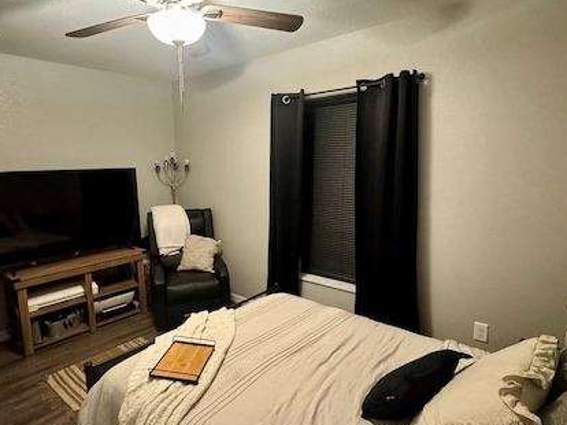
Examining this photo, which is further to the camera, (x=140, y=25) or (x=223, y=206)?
(x=223, y=206)

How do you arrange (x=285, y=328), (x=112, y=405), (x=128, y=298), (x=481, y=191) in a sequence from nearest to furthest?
1. (x=112, y=405)
2. (x=285, y=328)
3. (x=481, y=191)
4. (x=128, y=298)

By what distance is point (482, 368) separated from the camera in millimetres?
1282

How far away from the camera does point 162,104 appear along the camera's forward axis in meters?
3.94

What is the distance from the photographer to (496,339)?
240cm

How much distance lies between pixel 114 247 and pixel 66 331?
871 mm

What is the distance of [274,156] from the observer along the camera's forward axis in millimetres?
3116

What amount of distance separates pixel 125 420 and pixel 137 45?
2596 mm

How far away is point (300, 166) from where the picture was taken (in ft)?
9.88

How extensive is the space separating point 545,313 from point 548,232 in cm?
48

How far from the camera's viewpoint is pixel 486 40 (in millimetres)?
2217

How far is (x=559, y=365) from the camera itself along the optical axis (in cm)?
126

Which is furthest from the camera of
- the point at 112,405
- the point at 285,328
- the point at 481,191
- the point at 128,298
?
the point at 128,298

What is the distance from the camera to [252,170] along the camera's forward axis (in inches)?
134

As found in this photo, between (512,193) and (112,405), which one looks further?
(512,193)

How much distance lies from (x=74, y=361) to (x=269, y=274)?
1724 millimetres

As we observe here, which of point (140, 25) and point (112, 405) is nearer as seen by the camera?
point (112, 405)

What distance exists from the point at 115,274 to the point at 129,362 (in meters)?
2.17

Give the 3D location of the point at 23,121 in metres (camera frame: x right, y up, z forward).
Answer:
(-2.27, 0.79, 2.94)

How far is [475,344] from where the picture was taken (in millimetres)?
2479

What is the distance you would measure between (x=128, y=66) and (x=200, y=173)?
125 cm

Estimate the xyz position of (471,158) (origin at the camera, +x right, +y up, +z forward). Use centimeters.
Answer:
(117, 34, 234)

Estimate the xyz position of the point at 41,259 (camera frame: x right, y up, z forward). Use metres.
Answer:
(-2.09, -0.41, 2.90)
